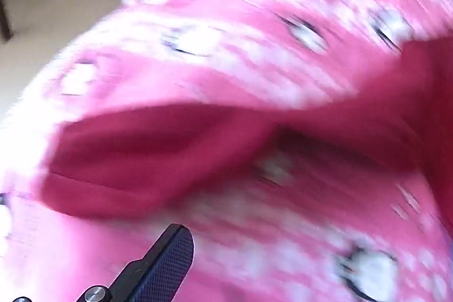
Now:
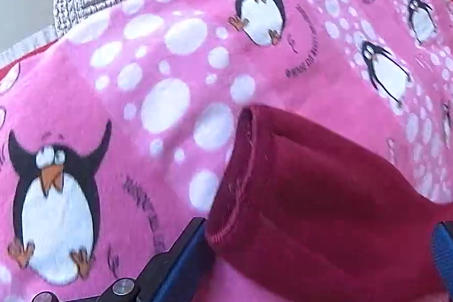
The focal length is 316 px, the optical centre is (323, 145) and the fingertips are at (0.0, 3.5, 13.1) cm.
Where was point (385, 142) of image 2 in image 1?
[176, 86]
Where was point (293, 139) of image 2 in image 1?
[80, 129]
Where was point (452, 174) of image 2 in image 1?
[347, 68]
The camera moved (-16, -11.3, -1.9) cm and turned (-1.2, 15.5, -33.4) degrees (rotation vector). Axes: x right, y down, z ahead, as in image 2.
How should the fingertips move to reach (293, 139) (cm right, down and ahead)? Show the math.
Same point in image 1: (80, 129)
Lens distortion: too large to triangulate
Depth by eye ≈ 14.2 cm
Right of the camera = (x - centre x) · depth / focal length = (293 - 323) · 14.2 / 316 = -1.3 cm
Down from the camera = (y - centre y) · depth / focal length = (139 - 145) · 14.2 / 316 = -0.3 cm
From the fingertips = (right, down, depth) - fingertips = (-1.3, -0.3, 14.2) - (0.0, 3.5, 13.1) = (-1.3, -3.8, 1.1) cm
Between the fingers? no
